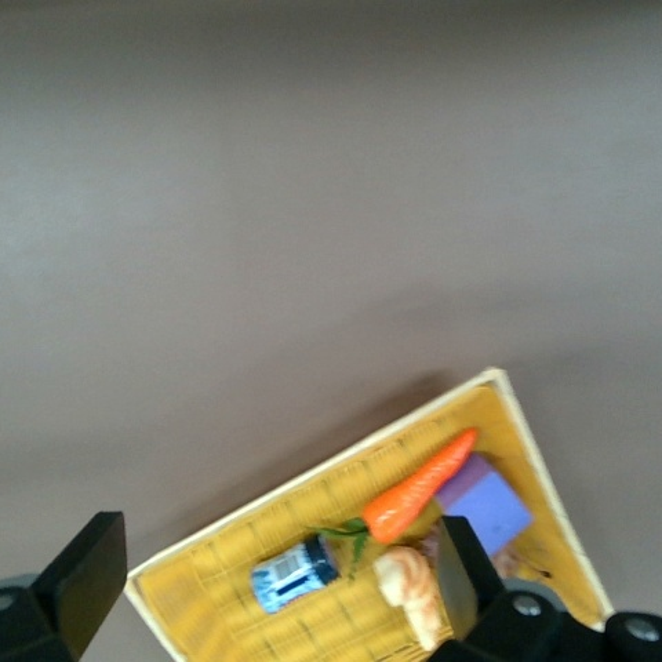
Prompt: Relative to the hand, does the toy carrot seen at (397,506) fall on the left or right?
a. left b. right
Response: b. right

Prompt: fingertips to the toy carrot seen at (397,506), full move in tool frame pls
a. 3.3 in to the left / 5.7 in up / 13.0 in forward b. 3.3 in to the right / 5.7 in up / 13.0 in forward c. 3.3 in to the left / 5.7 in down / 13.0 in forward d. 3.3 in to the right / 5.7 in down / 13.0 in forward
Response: d. 3.3 in to the right / 5.7 in down / 13.0 in forward

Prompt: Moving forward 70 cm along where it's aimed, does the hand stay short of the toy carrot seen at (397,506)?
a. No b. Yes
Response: a. No

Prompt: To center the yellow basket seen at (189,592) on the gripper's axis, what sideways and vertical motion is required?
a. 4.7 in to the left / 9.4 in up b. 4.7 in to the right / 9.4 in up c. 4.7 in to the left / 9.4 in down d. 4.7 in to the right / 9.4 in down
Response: c. 4.7 in to the left / 9.4 in down

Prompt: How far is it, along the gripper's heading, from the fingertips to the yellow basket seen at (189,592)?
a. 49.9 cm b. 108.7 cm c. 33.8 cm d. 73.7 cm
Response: c. 33.8 cm

